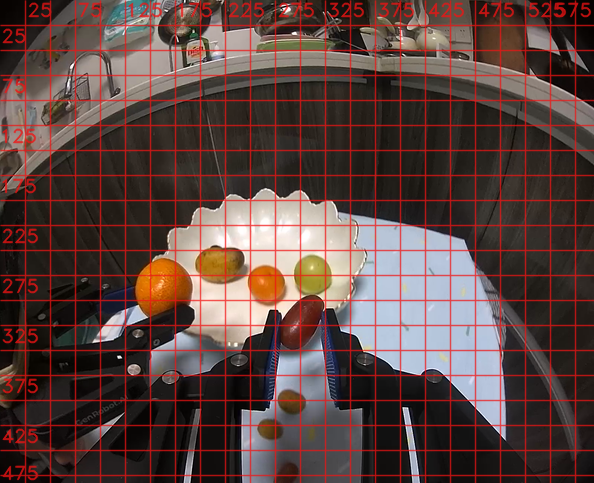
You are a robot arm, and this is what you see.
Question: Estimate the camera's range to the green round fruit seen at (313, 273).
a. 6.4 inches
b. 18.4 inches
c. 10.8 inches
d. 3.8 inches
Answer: c.

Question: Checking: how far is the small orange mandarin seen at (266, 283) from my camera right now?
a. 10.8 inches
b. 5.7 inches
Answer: a.

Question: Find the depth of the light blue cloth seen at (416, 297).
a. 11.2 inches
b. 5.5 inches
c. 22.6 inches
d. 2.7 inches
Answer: a.

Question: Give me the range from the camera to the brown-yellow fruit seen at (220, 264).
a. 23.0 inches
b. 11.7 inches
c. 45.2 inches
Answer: b.

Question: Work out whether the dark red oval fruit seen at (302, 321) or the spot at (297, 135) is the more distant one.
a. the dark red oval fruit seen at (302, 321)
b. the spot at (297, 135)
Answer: b.

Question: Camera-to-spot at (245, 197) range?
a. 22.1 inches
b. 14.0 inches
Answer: a.

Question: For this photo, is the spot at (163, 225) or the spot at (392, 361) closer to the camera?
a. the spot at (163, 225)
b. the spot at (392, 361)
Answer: b.

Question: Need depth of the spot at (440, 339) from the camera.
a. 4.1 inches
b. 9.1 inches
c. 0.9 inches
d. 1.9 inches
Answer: b.

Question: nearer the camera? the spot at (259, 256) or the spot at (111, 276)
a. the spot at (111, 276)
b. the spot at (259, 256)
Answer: b.

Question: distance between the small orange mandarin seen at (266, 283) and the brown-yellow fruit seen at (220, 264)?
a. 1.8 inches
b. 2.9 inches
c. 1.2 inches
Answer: b.

